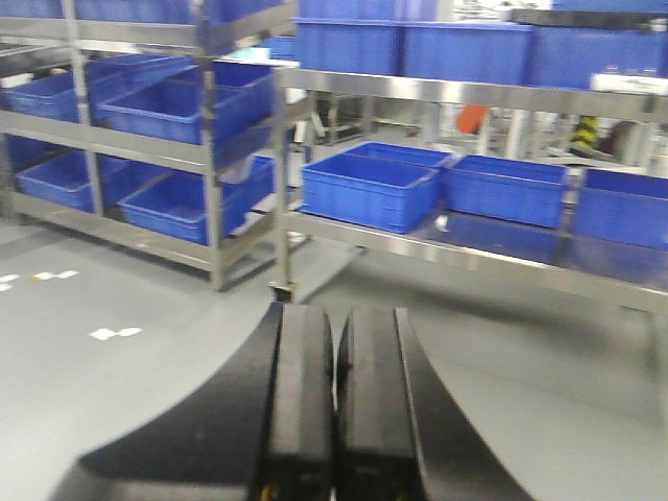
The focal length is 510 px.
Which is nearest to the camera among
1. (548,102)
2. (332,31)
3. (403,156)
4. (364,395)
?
(364,395)

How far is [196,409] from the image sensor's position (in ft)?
0.25

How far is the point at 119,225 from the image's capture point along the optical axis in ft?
7.44

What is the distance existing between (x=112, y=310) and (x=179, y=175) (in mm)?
716

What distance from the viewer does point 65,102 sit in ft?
7.49

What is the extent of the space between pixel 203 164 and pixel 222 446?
6.203 ft

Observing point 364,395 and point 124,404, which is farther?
point 124,404

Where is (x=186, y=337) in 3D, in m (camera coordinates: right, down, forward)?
(-0.488, 0.378, 1.820)

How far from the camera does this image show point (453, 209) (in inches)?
69.40

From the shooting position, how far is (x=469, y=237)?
155.4cm

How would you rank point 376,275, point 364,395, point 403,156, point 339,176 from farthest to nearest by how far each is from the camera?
point 376,275 > point 403,156 > point 339,176 > point 364,395

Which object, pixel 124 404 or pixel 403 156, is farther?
pixel 403 156

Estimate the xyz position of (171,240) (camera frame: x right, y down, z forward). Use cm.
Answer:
(-63.0, 4.2, 211.9)

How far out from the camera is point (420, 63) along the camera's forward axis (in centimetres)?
143.6

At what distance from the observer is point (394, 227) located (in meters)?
1.58

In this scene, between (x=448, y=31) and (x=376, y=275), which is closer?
(x=448, y=31)

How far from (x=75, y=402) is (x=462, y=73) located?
143.8cm

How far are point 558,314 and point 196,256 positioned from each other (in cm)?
143.6

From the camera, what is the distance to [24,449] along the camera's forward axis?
1.34 m

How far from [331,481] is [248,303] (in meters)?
2.01

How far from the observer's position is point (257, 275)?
2256 millimetres

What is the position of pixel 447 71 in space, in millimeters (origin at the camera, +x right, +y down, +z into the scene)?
(332, -433, 1410)
